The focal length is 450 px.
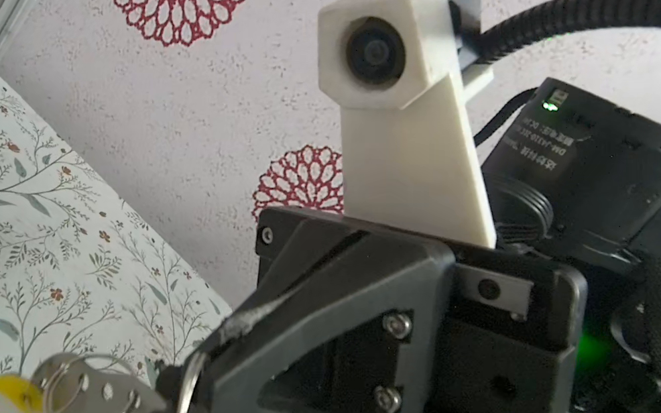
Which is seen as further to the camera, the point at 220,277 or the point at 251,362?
the point at 220,277

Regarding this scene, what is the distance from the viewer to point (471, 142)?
160 millimetres

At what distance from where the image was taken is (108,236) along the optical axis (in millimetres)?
498

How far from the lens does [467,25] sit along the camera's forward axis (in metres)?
0.157

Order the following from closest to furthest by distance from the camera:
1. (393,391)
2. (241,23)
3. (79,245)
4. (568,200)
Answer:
(393,391) → (568,200) → (79,245) → (241,23)

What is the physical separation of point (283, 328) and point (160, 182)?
592 millimetres

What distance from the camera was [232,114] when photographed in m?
0.634

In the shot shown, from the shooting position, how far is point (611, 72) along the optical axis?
0.649 m

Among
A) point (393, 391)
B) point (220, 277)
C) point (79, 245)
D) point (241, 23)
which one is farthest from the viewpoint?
point (220, 277)

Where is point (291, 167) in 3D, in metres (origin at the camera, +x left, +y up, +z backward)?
(0.060, 0.052, -0.661)

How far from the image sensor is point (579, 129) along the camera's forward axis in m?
0.214

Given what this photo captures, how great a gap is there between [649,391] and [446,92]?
0.542 feet

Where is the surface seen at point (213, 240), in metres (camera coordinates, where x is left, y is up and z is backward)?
(0.181, -0.050, -0.685)

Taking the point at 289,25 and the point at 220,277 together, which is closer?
the point at 289,25

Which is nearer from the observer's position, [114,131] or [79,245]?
[79,245]

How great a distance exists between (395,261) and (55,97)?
2.162 feet

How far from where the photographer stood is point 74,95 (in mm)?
608

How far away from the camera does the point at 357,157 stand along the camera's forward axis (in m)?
0.177

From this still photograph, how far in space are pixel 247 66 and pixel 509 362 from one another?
0.539m

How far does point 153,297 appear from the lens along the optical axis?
1.632ft

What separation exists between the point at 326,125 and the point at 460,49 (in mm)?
499

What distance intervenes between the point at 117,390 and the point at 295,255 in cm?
6.7

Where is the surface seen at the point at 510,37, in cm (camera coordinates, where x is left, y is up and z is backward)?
(-5.2, 5.0, -16.3)
